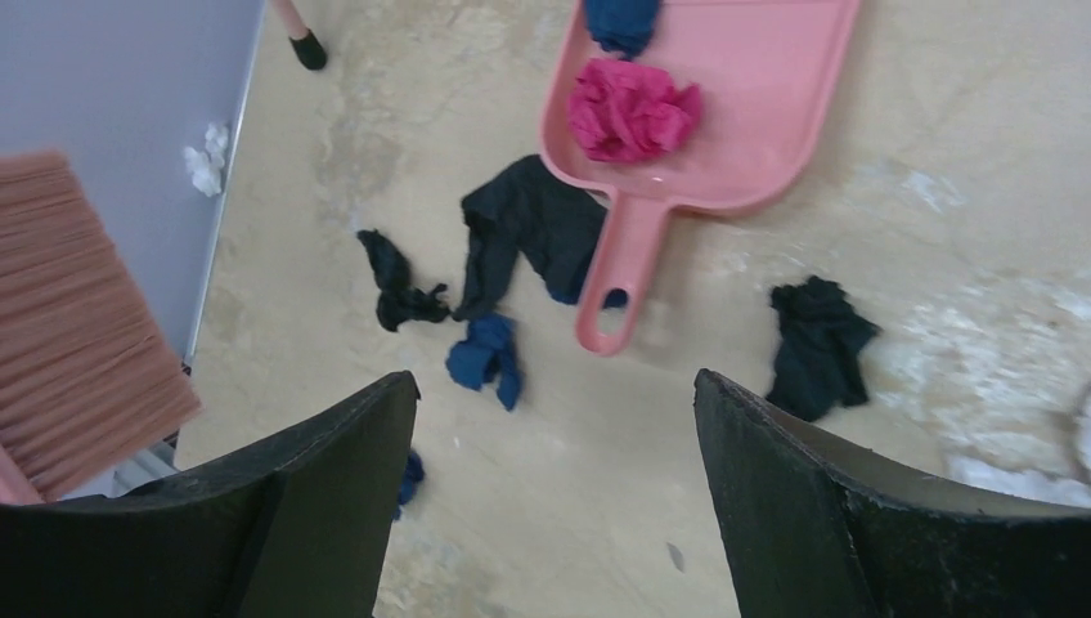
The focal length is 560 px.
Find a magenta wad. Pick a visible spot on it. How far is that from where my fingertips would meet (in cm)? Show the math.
Where the fingertips would meet: pixel (548, 416), depth ≈ 14.8 cm
Magenta wad: pixel (633, 108), depth ≈ 26.6 cm
Forward = object depth - fingertip depth = 26.6 - 14.8 = 11.8 cm
Right of the fingertips ≈ 3.9 cm
Down from the fingertips ≈ -12.5 cm
Straight-line distance = √(forward² + right² + down²) = √(11.8² + 3.9² + (-12.5)²) = 17.6 cm
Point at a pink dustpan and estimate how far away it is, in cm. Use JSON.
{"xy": [760, 90], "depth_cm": 27.3}
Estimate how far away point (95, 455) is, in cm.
20.6
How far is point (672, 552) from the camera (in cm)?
28.8
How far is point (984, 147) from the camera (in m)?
0.231
